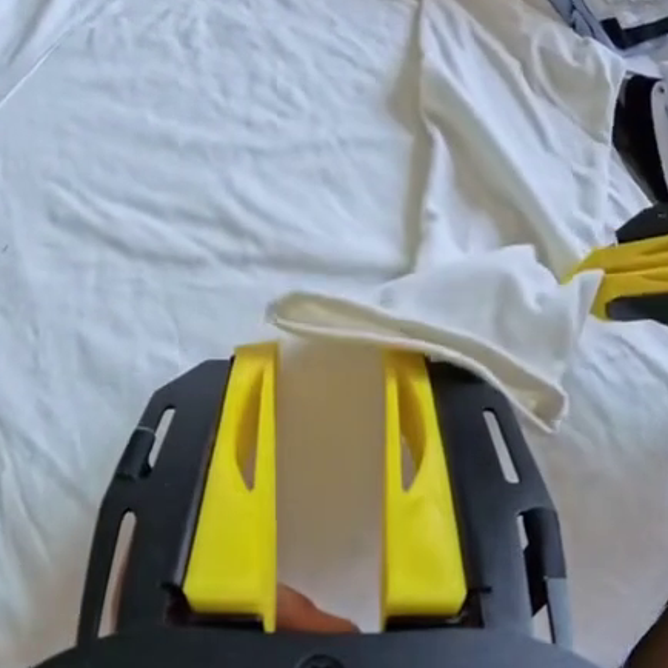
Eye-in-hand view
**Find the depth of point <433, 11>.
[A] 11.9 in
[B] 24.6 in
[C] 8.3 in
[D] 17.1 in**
D

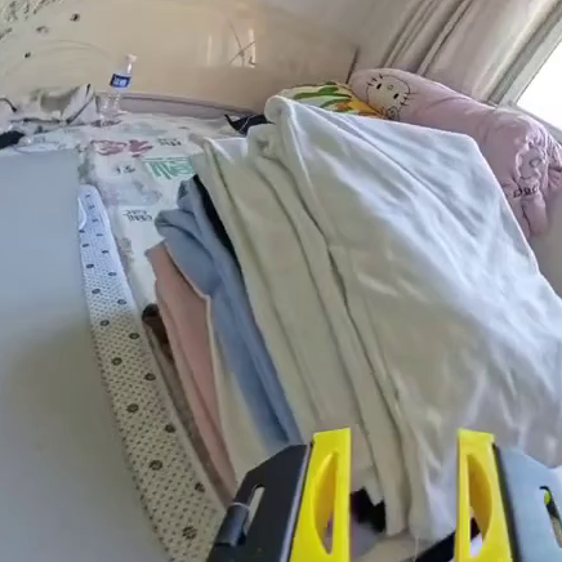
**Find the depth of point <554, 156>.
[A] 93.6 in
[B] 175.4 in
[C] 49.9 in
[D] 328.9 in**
C

